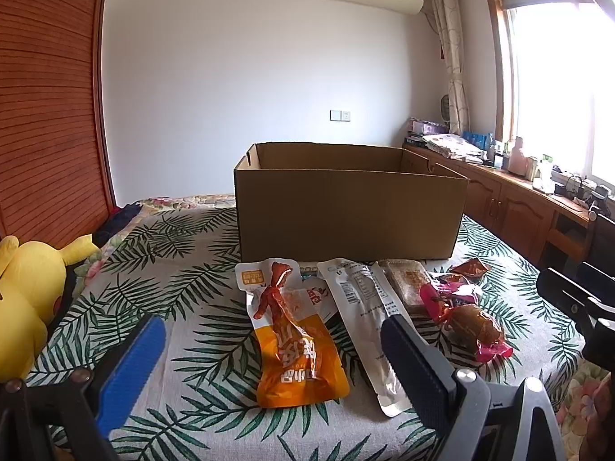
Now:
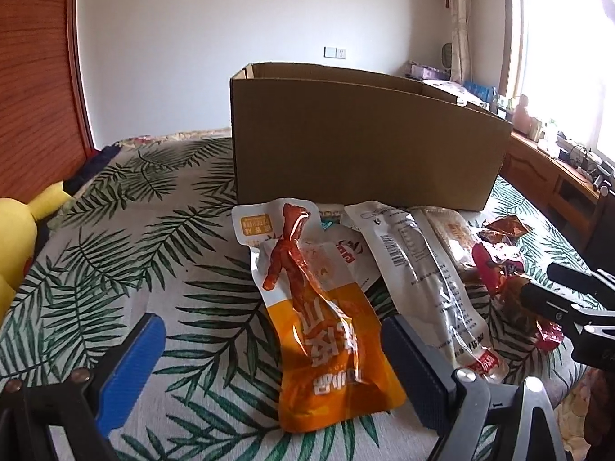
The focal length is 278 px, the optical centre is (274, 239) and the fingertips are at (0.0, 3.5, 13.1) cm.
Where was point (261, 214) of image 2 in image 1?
[256, 270]
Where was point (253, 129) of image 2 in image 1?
[253, 209]
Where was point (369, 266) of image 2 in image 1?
[331, 304]
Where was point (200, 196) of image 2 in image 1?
[213, 256]
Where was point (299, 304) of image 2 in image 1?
[277, 328]
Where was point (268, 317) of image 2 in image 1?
[255, 337]
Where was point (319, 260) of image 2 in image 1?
[294, 300]
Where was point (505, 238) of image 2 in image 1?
[462, 278]
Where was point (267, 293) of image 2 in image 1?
[255, 321]
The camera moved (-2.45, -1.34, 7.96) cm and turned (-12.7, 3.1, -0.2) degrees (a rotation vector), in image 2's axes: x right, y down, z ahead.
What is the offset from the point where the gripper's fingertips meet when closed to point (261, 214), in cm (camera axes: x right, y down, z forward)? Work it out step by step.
Match in image 1: (256, 270)
Lens distortion: small
With the camera's turn undone = (256, 270) rotated by (12.7, -3.1, 0.2) degrees = (241, 208)
Shift in x = 241 - 261 = -20 px
Pixels from centre = 241 - 274 = -33 px
Depth = (focal length * move right - pixels from centre * move ahead) / shift = (278 * (-2.45) - (-33) * 7.96) / (-20) = (-681.1 - (-262.68)) / (-20) = -418.42 / (-20) = 20.9 cm
Right of the camera = (x - centre x) * depth / focal length = (261 - 274) * 20.9 / 278 = -1.0 cm
Down from the camera = (y - centre y) * depth / focal length = (214 - 239) * 20.9 / 278 = -1.9 cm
From the fingertips = (right, down, depth) - fingertips = (-1.0, -1.9, 20.9) - (0.0, 3.5, 13.1) = (-1.0, -5.4, 7.8) cm
Between the fingers? no
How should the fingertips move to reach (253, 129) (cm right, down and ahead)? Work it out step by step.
Match in image 1: (253, 209)
Lens distortion: too large to triangulate
Depth by eye ≈ 21.5 cm
Right of the camera ≈ -1.7 cm
Down from the camera ≈ -9.0 cm
From the fingertips = (right, down, depth) - fingertips = (-1.7, -9.0, 21.5) - (0.0, 3.5, 13.1) = (-1.7, -12.5, 8.4) cm
Between the fingers? no
